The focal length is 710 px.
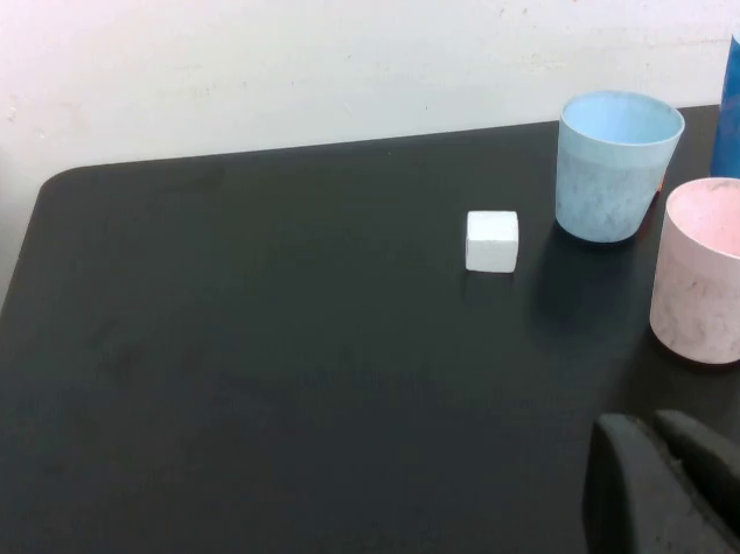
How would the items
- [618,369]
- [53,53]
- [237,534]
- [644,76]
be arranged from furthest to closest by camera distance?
[644,76] > [53,53] > [618,369] > [237,534]

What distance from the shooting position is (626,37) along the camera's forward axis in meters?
0.637

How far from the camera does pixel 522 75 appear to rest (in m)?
0.643

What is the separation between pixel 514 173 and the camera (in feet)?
1.963

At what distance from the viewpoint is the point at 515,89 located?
2.135 ft

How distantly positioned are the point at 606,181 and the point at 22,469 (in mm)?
387

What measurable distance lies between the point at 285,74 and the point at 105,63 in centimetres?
14.2

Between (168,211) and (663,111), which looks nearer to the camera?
(663,111)

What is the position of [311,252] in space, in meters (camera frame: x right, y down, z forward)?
(-0.043, -0.018, 0.515)

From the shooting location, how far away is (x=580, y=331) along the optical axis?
444 mm

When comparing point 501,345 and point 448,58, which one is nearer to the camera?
point 501,345

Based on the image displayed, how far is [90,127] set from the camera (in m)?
0.606

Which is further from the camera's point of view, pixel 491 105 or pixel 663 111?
pixel 491 105

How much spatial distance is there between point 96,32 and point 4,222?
204 millimetres

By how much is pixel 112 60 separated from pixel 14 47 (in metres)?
0.072

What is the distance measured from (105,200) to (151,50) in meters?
0.125

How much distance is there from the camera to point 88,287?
48.9 centimetres

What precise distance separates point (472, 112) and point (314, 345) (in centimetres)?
32.1

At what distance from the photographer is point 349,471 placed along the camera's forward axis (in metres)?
0.364

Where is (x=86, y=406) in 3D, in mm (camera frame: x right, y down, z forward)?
(-160, 73, 404)

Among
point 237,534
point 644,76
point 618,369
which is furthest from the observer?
point 644,76

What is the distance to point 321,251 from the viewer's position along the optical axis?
0.516 m

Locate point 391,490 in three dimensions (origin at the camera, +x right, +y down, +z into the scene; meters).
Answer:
(0.011, 0.107, 0.355)
